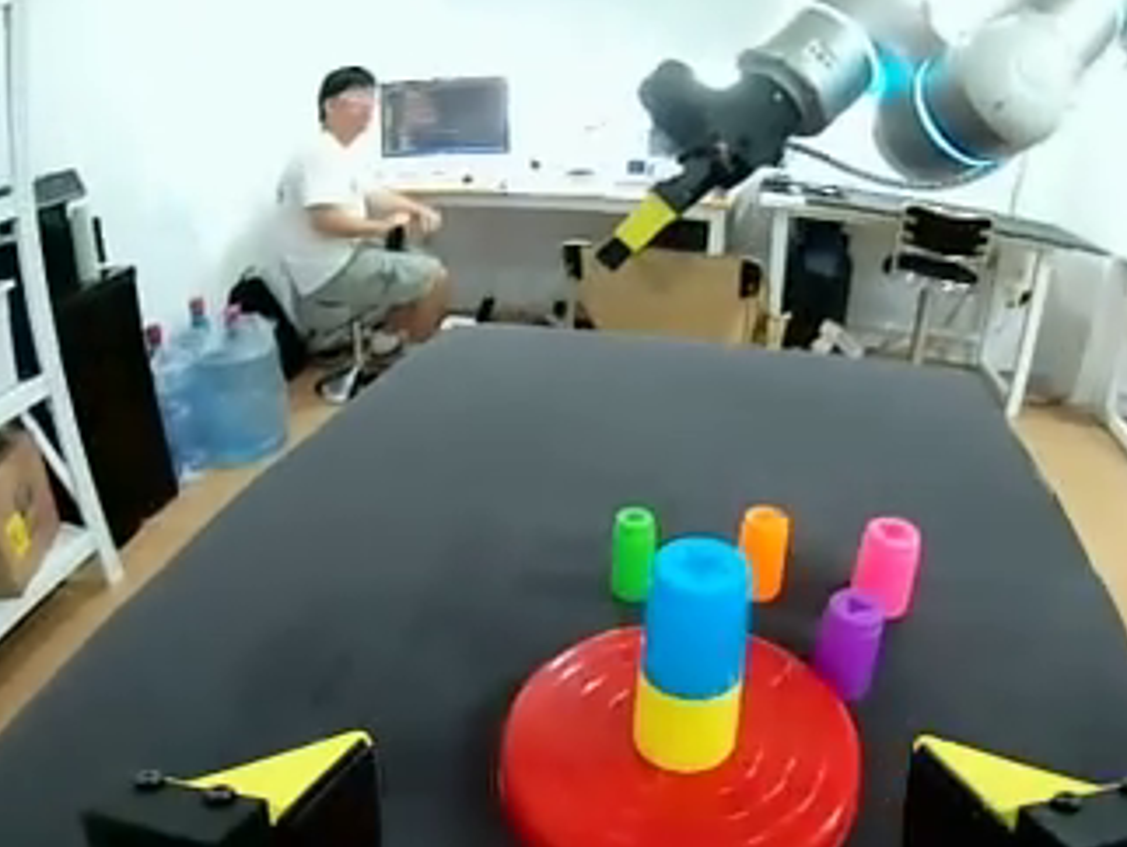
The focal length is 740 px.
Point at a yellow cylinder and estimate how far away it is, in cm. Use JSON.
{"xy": [687, 740], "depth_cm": 29.9}
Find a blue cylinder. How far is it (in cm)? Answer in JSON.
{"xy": [701, 586], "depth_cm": 27.0}
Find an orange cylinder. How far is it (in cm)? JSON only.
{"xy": [764, 533], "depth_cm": 43.7}
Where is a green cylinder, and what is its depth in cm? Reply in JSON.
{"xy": [631, 530], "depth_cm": 43.6}
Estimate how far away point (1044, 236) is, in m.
2.266
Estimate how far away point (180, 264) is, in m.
2.049
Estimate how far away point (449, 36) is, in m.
2.859
